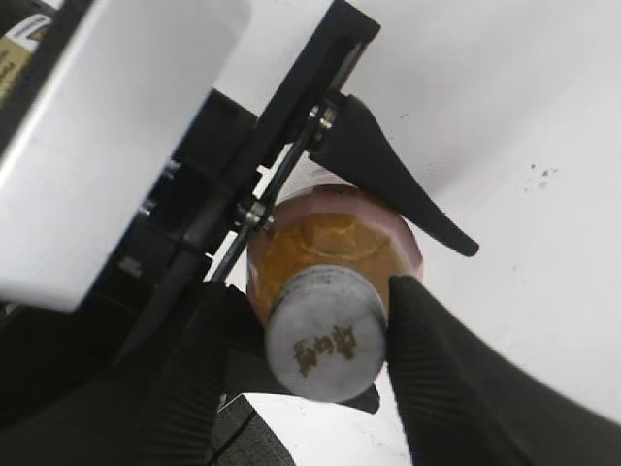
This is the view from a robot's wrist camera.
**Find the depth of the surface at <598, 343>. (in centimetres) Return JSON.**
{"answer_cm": 32.6}

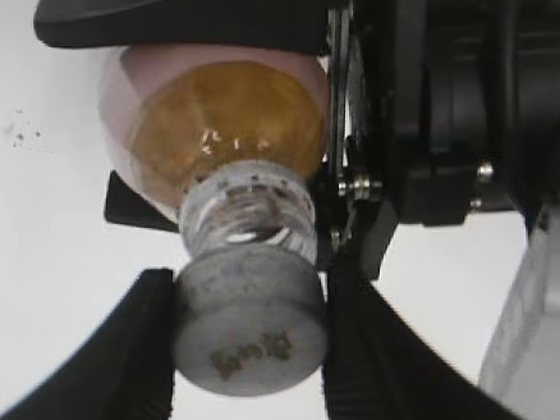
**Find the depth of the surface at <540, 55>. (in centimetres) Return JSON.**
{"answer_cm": 14.5}

